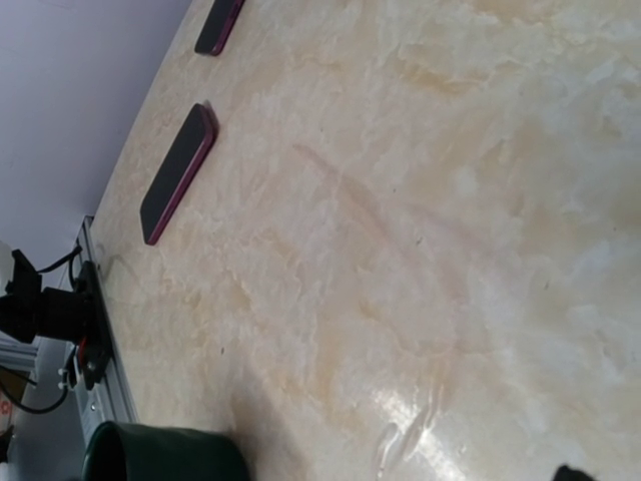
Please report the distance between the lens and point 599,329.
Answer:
17.7 cm, roughly.
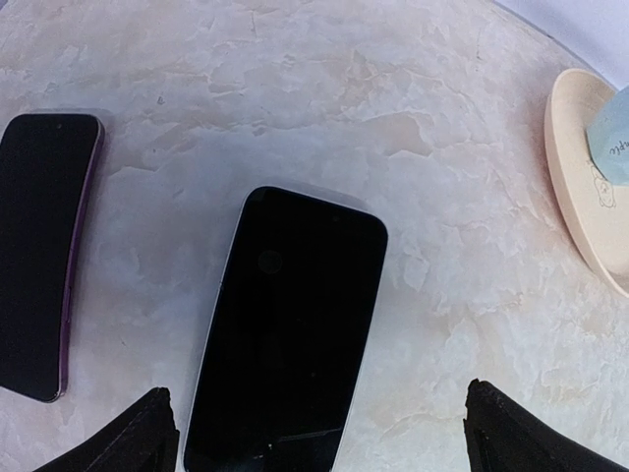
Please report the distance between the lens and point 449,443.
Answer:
16.0 cm, roughly.
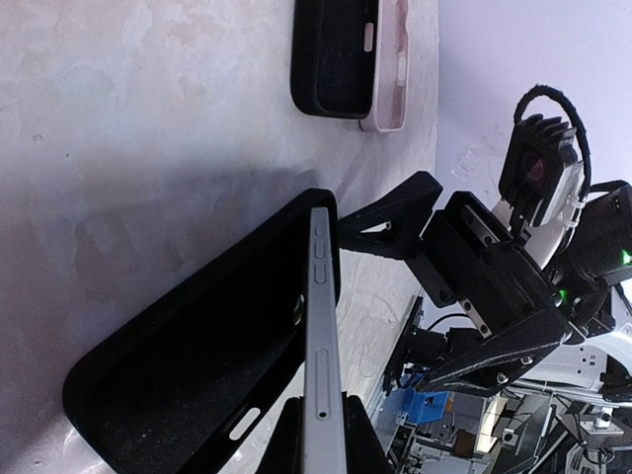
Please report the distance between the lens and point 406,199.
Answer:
21.5 cm, roughly.
